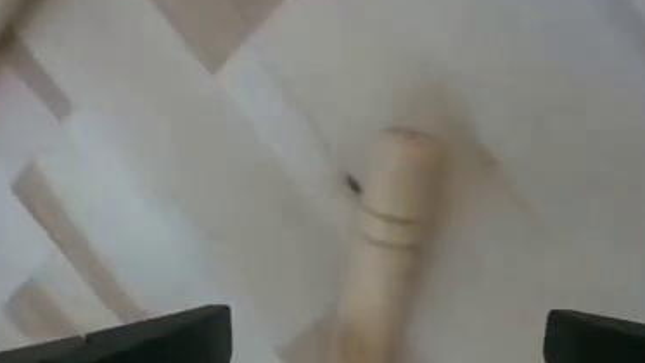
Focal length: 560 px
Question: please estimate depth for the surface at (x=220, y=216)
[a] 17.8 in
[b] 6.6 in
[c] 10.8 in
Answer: [b] 6.6 in

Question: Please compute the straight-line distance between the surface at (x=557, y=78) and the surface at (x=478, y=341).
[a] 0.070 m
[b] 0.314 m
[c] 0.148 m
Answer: [a] 0.070 m

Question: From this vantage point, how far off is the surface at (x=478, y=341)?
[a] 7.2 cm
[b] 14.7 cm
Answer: [b] 14.7 cm

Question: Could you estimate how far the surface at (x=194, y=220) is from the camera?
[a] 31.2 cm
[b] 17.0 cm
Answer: [b] 17.0 cm

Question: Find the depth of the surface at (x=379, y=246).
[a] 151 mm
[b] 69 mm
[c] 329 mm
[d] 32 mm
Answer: [a] 151 mm

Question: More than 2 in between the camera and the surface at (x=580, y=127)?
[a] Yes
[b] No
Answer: [a] Yes

